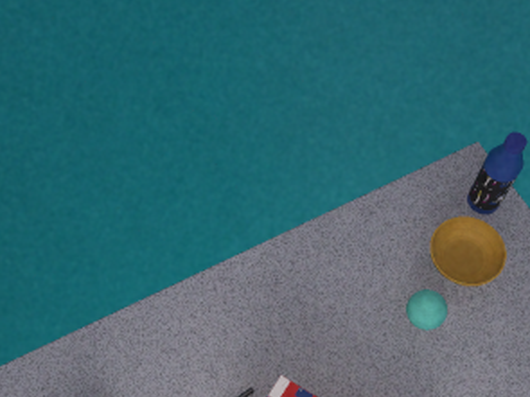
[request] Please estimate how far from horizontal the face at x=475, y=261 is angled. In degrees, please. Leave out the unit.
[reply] 2
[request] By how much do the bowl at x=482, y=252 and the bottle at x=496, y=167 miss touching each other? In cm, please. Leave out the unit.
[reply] 3.0
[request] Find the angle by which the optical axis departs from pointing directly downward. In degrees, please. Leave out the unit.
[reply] 29
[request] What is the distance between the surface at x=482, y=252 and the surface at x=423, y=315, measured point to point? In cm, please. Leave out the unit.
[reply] 17.7
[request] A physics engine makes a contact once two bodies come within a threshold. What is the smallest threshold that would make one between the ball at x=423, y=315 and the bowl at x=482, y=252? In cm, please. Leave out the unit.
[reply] 3.2
